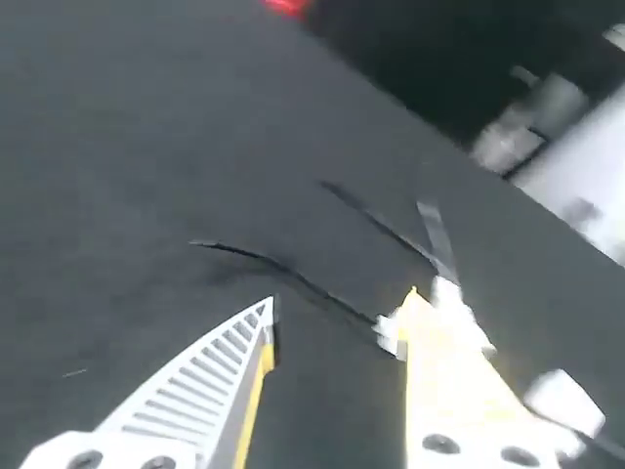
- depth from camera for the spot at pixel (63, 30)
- 31.4 centimetres
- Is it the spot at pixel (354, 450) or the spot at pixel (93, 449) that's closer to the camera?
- the spot at pixel (93, 449)
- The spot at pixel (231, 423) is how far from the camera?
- 8.4 centimetres
